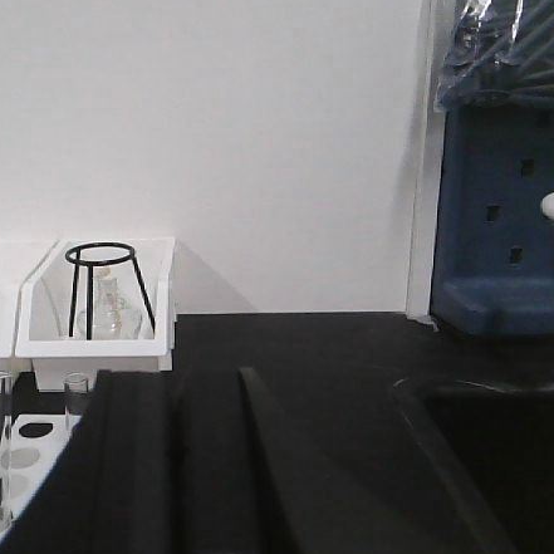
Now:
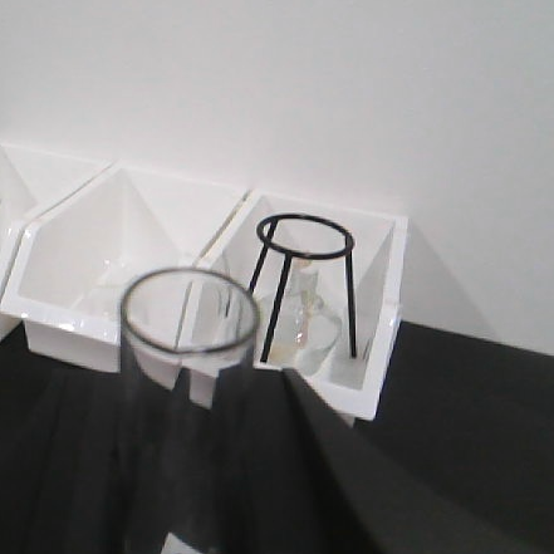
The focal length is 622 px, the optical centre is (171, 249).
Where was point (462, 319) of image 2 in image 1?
[230, 302]
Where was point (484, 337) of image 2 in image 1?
[247, 312]
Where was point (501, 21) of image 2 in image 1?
[195, 93]
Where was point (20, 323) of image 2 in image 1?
out of view
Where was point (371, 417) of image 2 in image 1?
[163, 354]
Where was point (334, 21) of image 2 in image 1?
[90, 107]
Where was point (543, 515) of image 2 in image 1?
[288, 394]
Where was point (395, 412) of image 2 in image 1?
[189, 365]
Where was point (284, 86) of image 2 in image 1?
[65, 156]
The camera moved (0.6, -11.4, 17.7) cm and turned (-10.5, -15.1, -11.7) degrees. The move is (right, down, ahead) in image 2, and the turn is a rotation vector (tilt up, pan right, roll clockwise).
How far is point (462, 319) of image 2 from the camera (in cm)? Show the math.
In image 1: (230, 302)
Lens distortion: small
With the camera's turn undone = (230, 302) rotated by (10.5, 15.1, 11.7) degrees = (402, 217)
Parallax in y = 217 - 319 = -102 px
Pixels from centre = 217 - 249 = -32 px
Depth = (focal length * move down - pixels from centre * move ahead) / parallax = (622 * (-11.4) - (-32) * 17.7) / (-102) = (-7090.8 - (-566.4)) / (-102) = -6524.4 / (-102) = 64.0 cm
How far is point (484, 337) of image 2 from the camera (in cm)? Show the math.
In image 1: (247, 312)
Lens distortion: small
With the camera's turn undone = (247, 312) rotated by (10.5, 15.1, 11.7) degrees = (418, 231)
Parallax in y = 231 - 337 = -106 px
Pixels from centre = 231 - 249 = -18 px
Depth = (focal length * move down - pixels from centre * move ahead) / parallax = (622 * (-11.4) - (-18) * 17.7) / (-106) = (-7090.8 - (-318.6)) / (-106) = -6772.2 / (-106) = 63.9 cm
